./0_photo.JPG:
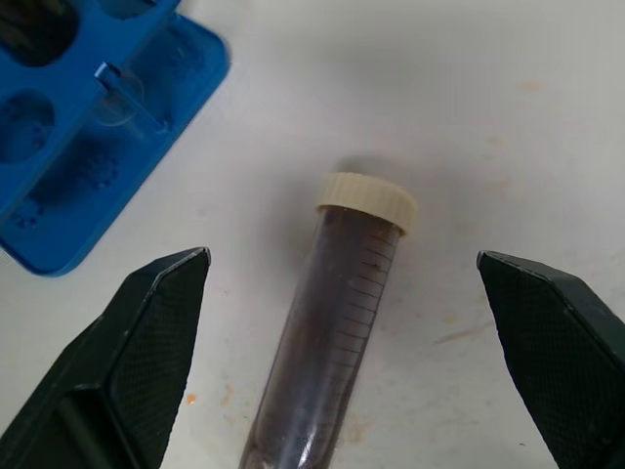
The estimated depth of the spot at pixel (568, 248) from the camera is 13.9 cm.
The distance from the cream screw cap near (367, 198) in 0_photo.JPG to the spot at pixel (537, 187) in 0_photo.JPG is 7.0 cm.
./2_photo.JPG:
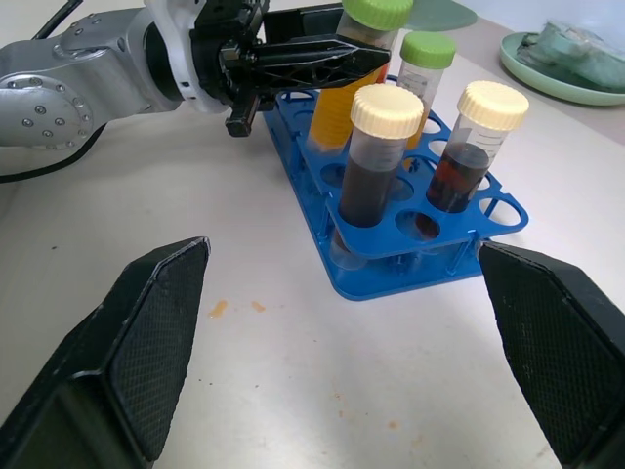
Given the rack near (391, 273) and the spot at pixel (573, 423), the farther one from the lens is the rack near (391, 273).
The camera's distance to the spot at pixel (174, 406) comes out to 7.6 cm.
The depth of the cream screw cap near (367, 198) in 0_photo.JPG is 12.9 cm.
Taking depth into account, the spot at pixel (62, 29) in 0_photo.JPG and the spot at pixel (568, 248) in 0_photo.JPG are 19.7 cm apart.
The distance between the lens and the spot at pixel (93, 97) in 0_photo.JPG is 13.5 cm.
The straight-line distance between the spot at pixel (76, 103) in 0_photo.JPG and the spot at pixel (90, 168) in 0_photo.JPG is 4.3 cm.
